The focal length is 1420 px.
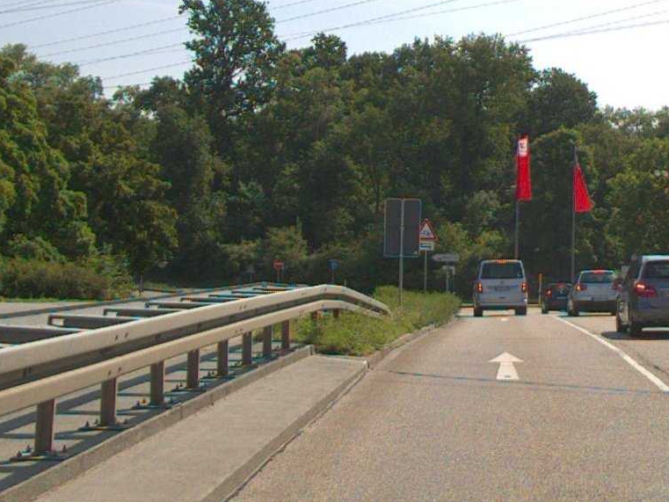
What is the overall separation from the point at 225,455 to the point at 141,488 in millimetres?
1364

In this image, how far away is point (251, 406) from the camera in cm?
1251

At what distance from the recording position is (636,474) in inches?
379

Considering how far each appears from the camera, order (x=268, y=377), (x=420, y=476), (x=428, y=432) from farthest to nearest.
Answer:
(x=268, y=377), (x=428, y=432), (x=420, y=476)

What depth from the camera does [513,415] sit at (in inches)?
520

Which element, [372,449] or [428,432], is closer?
[372,449]

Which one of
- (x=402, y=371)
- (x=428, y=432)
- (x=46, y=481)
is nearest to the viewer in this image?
(x=46, y=481)

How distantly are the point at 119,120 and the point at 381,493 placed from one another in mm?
69209

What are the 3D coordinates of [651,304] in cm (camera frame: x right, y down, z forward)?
(581, 94, 2562)

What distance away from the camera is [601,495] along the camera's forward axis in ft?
28.8

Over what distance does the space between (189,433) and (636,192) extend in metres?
60.9

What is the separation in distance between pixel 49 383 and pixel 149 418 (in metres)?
3.50

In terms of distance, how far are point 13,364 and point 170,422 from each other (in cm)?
427

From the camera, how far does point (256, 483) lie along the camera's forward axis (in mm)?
9259

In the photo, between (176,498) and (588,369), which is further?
(588,369)

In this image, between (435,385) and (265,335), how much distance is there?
1.98m

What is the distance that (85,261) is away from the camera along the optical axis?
194 feet

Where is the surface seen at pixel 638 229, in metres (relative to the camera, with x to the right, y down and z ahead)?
(14.99, -1.03, 69.04)

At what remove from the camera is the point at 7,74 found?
194ft

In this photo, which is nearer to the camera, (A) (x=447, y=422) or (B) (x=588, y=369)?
(A) (x=447, y=422)

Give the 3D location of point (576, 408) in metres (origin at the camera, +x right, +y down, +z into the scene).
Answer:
(2.36, 1.47, 13.78)

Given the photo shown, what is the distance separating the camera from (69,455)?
868 cm

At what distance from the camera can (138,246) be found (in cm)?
7473
